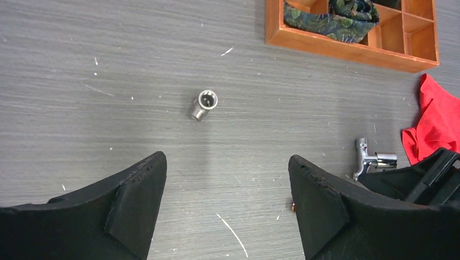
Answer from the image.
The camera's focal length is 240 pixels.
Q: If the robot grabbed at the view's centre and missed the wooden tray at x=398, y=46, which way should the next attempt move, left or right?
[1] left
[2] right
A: 2
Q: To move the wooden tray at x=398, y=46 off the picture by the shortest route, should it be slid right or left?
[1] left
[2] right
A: 2
